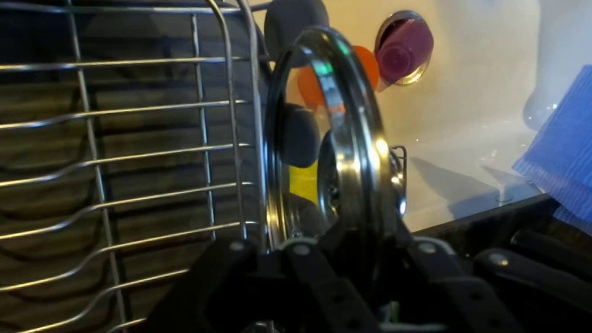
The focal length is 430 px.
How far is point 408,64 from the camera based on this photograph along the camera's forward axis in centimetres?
65.3

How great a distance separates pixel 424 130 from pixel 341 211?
619 millimetres

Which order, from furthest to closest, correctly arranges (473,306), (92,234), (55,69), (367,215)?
1. (92,234)
2. (55,69)
3. (367,215)
4. (473,306)

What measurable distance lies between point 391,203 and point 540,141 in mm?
497

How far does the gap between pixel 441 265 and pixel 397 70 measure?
580mm

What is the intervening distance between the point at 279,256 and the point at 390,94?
1.995ft

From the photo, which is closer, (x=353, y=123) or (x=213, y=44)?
(x=353, y=123)

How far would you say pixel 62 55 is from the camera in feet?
0.891

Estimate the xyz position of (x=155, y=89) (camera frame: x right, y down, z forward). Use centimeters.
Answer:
(-10.0, -5.4, 30.4)

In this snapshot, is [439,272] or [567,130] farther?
[567,130]

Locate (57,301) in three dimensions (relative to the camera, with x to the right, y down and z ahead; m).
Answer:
(-0.169, 0.095, 0.296)

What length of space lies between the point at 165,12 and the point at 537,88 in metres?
0.766

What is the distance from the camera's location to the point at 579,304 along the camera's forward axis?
0.334 feet

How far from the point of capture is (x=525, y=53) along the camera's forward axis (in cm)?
80.0

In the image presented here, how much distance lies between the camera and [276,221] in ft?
0.793

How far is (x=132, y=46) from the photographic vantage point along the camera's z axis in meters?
0.292

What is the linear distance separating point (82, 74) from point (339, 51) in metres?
0.191

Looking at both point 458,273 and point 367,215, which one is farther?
point 367,215

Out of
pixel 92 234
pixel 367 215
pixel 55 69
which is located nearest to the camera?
pixel 367 215

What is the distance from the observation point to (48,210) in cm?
28.4

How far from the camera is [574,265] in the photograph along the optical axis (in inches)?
19.36

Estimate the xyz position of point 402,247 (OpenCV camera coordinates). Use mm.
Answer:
(33, 25, 135)

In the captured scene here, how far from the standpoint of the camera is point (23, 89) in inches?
10.50
